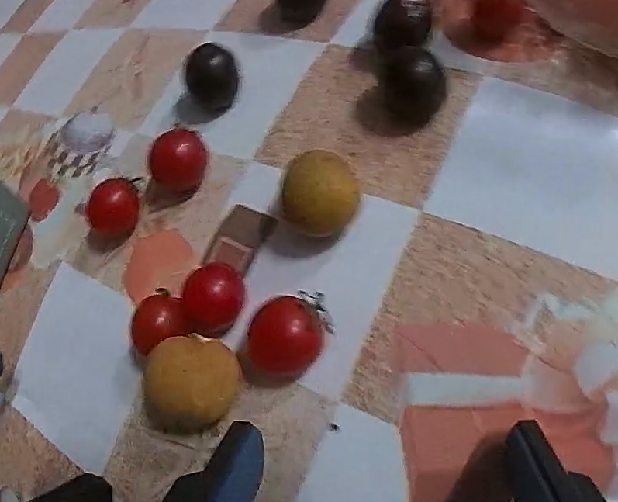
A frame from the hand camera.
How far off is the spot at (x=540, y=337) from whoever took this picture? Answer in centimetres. 12.3 centimetres.
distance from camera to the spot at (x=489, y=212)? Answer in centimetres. 14.3 centimetres.
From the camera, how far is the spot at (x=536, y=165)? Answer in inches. 5.7 inches.
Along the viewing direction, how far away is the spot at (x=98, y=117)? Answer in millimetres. 216 millimetres.
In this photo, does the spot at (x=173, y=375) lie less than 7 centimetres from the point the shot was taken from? No.
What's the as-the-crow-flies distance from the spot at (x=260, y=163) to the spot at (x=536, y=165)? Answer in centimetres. 9.7 centimetres.
